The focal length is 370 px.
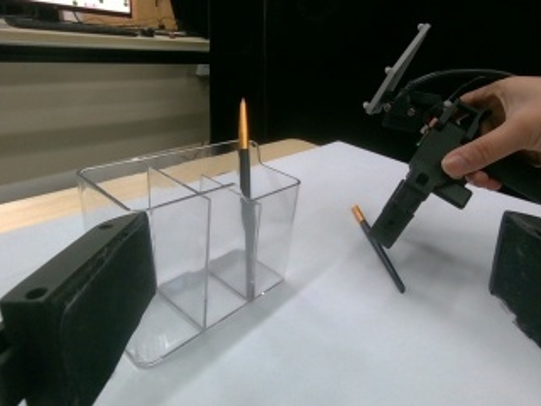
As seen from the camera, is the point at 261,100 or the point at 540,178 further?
the point at 261,100

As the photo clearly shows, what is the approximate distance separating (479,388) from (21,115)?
1526mm

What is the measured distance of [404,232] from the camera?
0.388 metres

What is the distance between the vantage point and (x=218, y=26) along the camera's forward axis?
1.318 m

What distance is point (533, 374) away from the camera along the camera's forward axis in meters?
0.232

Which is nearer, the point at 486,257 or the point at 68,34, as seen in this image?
the point at 486,257

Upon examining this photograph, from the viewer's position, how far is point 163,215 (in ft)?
0.568

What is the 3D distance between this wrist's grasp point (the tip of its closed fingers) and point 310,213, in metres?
0.292

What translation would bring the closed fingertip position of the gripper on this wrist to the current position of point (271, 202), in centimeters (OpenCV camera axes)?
(-1.3, -0.8, 12.3)

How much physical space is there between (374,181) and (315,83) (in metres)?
1.043

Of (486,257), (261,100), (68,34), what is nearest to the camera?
(486,257)

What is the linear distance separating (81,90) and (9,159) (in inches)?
14.11

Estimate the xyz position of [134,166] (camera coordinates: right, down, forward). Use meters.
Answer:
(-0.081, -0.022, 0.222)

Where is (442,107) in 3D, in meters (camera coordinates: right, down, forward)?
(0.139, -0.077, 0.290)

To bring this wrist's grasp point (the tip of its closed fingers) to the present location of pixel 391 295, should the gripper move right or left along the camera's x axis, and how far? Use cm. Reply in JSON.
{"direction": "right", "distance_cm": 8.3}

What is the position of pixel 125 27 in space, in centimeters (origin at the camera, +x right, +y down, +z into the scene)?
(-64.8, -78.7, 166.5)

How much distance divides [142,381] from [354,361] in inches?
4.92

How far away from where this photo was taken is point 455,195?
28.0 cm

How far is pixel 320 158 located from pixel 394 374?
390mm

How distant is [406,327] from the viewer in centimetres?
26.0

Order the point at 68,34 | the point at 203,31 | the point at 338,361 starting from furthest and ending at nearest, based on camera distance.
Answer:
the point at 203,31 → the point at 68,34 → the point at 338,361

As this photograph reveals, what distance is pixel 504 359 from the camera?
0.791ft

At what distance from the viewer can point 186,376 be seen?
207 millimetres

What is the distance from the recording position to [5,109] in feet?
4.130

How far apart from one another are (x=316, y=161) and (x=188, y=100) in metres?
1.439

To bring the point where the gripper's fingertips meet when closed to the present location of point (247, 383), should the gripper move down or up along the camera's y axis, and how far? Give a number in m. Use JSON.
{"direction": "down", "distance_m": 0.094}

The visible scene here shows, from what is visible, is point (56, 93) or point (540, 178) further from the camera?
point (56, 93)
